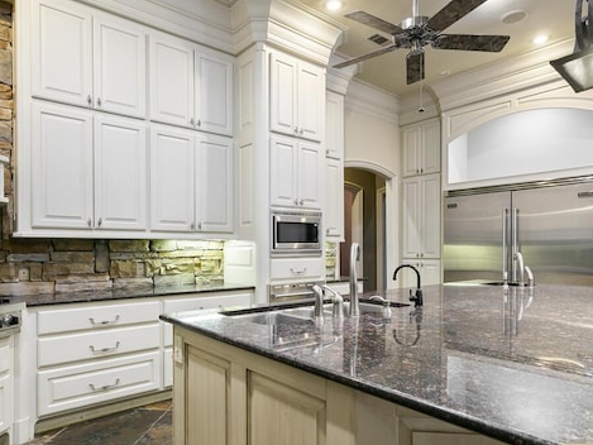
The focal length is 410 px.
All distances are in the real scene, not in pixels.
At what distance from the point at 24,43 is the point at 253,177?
1.89 meters

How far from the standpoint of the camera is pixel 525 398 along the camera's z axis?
83cm

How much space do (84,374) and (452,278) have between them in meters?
4.14

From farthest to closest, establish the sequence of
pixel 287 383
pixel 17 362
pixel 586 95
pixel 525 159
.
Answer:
1. pixel 525 159
2. pixel 586 95
3. pixel 17 362
4. pixel 287 383

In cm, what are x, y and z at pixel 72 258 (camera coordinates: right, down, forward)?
(-177, 29, 325)

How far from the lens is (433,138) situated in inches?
222

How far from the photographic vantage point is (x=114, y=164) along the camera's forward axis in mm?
3205

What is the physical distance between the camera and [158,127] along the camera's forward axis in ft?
11.3

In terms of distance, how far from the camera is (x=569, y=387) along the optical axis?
0.90 meters

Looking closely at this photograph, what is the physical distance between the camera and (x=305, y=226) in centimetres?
395

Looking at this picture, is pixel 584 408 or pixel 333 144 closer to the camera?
pixel 584 408

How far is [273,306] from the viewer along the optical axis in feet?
6.69

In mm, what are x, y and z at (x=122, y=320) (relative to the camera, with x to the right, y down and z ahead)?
(-1233, 695, 2891)

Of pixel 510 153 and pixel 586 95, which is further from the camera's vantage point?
pixel 510 153

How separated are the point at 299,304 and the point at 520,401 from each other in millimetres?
1396

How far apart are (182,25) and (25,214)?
1.99 metres

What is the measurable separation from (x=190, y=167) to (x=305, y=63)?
150 centimetres

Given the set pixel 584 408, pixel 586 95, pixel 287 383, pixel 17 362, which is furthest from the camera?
pixel 586 95

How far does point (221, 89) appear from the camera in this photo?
12.5 feet

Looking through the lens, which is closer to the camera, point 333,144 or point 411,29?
point 411,29

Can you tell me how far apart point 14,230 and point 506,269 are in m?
4.67

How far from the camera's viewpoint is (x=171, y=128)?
3508 mm

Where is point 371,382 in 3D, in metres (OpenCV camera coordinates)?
(0.17, 0.37, 0.94)
